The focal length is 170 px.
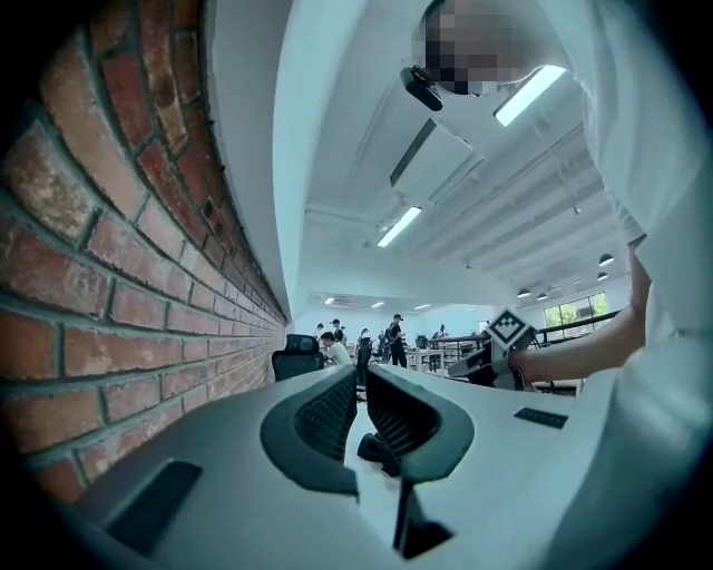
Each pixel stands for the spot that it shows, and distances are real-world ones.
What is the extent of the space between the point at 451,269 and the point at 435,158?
12.219 feet

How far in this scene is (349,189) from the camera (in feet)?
7.004

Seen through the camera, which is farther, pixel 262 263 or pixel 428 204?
pixel 428 204

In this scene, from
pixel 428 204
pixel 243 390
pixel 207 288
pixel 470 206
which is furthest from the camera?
pixel 470 206

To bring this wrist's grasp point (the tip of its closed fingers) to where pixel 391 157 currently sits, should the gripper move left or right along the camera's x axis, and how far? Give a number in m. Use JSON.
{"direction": "right", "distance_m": 0.392}

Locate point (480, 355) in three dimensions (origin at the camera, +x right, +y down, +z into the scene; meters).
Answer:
(0.231, 0.136, 0.265)

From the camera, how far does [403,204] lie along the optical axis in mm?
2017

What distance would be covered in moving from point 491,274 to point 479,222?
270.2cm

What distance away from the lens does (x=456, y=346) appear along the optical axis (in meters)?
3.970

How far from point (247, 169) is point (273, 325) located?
1457 mm

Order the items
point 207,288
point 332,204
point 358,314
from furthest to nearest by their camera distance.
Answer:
point 358,314, point 332,204, point 207,288

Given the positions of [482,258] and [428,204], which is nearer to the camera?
[428,204]

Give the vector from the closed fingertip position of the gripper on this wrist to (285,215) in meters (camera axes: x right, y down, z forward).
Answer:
(-0.266, -0.298, 0.435)

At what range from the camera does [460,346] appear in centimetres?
390.5

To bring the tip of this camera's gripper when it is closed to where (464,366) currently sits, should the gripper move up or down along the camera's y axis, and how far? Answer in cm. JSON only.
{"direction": "down", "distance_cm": 10.4}

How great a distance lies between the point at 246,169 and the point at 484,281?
244.77 inches

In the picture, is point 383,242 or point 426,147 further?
point 383,242

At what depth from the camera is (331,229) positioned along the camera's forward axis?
2.904 metres

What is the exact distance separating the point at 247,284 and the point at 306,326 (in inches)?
150.14

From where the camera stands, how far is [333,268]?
3.479 meters

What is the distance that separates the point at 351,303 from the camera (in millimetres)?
4483

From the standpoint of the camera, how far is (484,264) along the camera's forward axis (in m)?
4.429

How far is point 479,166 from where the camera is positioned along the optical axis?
1863 millimetres

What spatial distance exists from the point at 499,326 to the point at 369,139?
2.136 meters

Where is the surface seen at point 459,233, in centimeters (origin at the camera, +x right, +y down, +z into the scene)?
(231.7, -118.2, 345.5)

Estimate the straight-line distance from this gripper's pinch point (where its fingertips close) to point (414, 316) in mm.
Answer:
4922

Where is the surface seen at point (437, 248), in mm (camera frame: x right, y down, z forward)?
(1993, -908, 4004)
